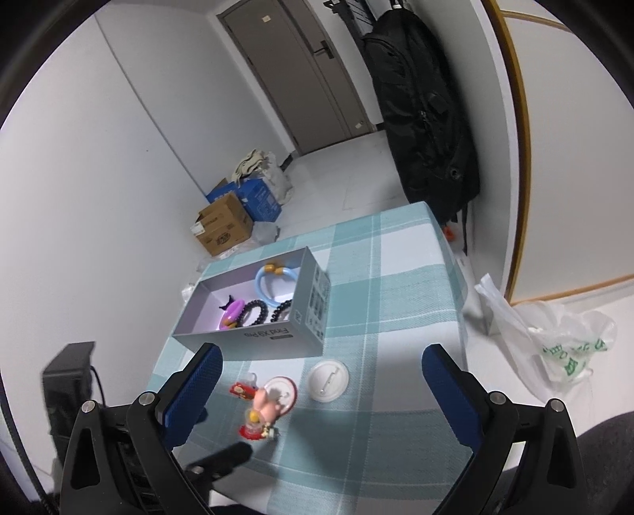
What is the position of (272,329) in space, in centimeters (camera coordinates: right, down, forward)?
(-4.3, 4.6, 20.0)

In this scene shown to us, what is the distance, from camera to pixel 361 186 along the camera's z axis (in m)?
1.361

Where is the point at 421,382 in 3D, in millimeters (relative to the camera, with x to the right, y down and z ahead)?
(77, 84, 168)

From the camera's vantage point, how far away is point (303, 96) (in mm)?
1928

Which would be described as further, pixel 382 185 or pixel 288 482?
pixel 382 185

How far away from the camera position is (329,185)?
5.093 ft

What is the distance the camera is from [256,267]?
0.944ft

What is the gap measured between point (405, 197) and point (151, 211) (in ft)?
4.136

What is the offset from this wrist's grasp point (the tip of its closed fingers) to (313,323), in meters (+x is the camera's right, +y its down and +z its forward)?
(-0.011, 0.009, 0.098)

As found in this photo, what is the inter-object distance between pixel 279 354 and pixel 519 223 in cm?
39.1

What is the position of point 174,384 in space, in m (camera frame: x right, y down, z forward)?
(-0.053, 0.039, 0.069)

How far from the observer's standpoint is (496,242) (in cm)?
38.3

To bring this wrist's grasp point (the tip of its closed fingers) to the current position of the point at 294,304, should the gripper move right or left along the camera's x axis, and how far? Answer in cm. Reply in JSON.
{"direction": "left", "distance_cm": 2.6}

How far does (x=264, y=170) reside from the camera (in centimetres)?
143.8

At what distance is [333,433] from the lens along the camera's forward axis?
0.550ft

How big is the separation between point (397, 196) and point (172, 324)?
50.49 inches

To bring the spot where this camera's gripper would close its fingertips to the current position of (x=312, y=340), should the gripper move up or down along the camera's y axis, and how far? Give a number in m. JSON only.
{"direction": "down", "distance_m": 0.023}

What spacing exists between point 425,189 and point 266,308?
1.229 ft

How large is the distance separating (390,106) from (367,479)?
0.493 m

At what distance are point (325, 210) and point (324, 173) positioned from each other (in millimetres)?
604

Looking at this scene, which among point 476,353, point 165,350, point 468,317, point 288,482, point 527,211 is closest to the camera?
point 288,482

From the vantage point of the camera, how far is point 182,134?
1.140m

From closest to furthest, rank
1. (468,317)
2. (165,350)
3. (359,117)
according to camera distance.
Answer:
(165,350), (468,317), (359,117)

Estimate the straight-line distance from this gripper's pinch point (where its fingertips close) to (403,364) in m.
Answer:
0.094

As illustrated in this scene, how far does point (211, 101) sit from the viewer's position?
4.480 feet

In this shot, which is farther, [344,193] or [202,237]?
[344,193]
